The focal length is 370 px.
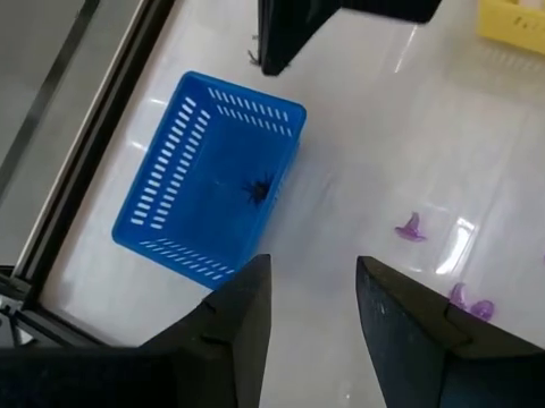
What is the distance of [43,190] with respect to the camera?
4.692 ft

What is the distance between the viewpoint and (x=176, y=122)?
1.032ft

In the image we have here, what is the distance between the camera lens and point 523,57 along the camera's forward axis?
299 millimetres

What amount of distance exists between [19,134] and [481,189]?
5.696 feet

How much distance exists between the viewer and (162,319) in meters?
0.337

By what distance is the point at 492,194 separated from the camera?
0.945 ft

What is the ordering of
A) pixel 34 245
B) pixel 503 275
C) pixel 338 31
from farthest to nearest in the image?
pixel 34 245, pixel 338 31, pixel 503 275

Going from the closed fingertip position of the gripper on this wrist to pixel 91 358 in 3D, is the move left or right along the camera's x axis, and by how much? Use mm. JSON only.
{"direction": "left", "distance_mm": 30}

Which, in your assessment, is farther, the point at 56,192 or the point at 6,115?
the point at 6,115

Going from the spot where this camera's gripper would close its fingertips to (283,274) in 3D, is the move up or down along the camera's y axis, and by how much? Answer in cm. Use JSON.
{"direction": "down", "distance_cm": 4.1}

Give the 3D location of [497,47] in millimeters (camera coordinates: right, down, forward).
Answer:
(191, -133, 306)

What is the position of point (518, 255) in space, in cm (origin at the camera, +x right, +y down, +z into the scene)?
(19.0, 4.0, 27.6)

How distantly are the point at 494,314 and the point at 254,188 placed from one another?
0.217 m

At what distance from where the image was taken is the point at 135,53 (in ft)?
1.232

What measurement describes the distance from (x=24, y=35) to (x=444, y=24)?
1874mm

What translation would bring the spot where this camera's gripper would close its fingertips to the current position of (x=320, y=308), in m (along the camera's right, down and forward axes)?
(0.028, 0.068, 0.196)

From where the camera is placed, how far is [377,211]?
12.10 inches

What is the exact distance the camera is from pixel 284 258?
1.048ft

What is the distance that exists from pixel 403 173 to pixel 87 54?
5.212 feet

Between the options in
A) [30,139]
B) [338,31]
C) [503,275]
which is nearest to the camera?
[503,275]

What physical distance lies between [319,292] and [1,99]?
1.812 meters

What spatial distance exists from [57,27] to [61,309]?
164.7cm

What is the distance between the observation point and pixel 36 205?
1425 millimetres

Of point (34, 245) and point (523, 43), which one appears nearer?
point (523, 43)

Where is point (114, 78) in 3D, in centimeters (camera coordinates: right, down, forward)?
(-16.1, -12.8, 37.8)

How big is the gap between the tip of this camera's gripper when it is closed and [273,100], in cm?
20.2

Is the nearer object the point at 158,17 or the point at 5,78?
the point at 158,17
